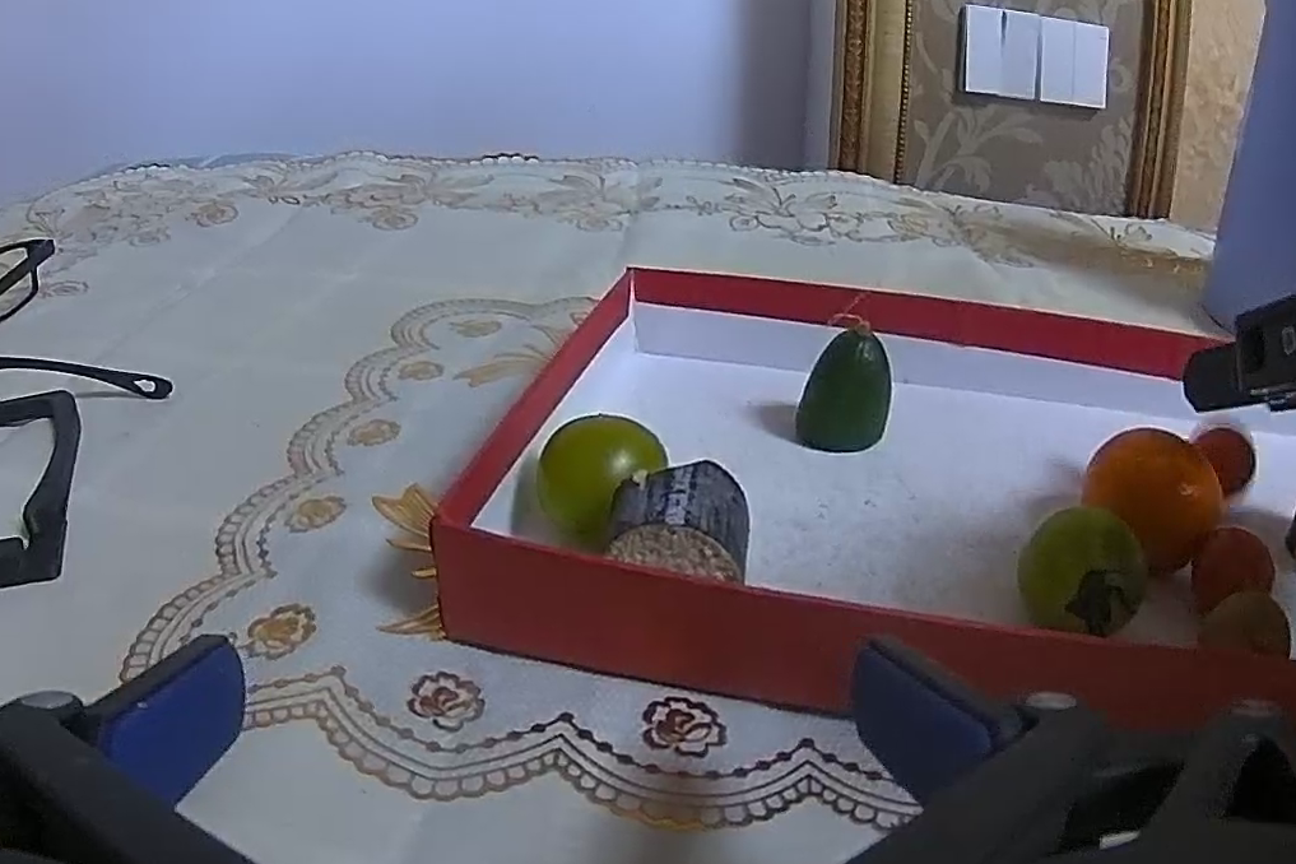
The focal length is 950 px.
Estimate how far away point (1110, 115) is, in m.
0.848
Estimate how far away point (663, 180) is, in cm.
64.6
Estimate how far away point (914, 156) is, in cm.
88.1
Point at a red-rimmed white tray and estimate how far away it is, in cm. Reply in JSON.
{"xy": [899, 535], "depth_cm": 25.6}
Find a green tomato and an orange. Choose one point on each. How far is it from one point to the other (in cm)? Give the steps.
Green tomato: pixel (580, 467), depth ≈ 24.4 cm
Orange: pixel (1153, 478), depth ≈ 22.4 cm
Difference across the image ≈ 15.9 cm
Depth difference = 24.4 − 22.4 = 2.0 cm
Total distance = √(difference across the image² + depth difference²) = √(15.9² + 2.0²) = 16.0 cm
